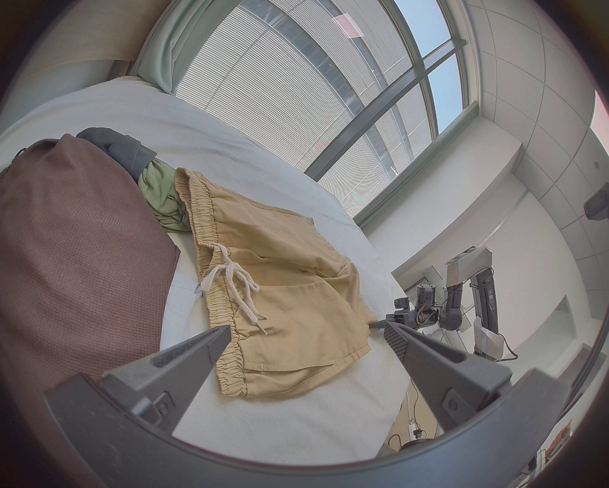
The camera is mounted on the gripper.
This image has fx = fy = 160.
- Tell me the distance from the viewpoint to the surface at (345,268).
[A] 452 mm
[B] 323 mm
- A
- Between the surface at (356,140) and the surface at (239,118), which is at greater depth?
[A] the surface at (239,118)
[B] the surface at (356,140)
- B
- Report the point-to-point distance between the surface at (352,176) and the surface at (239,118).
[A] 1277 mm
[B] 747 mm
[C] 2182 mm
- A
- From where the camera stands, is the surface at (317,207) or the surface at (317,237) closer?
[A] the surface at (317,207)
[B] the surface at (317,237)
- B
- What's the distance from my viewpoint to the surface at (352,176)?
[A] 1709 mm
[B] 995 mm
- A
- Camera-to-surface at (204,242) range?
[A] 190 mm
[B] 89 mm
- A
- Let me check the distance from the surface at (317,207) to the surface at (356,140).
[A] 959 mm
[B] 2084 mm
[C] 441 mm
[D] 4531 mm
- A
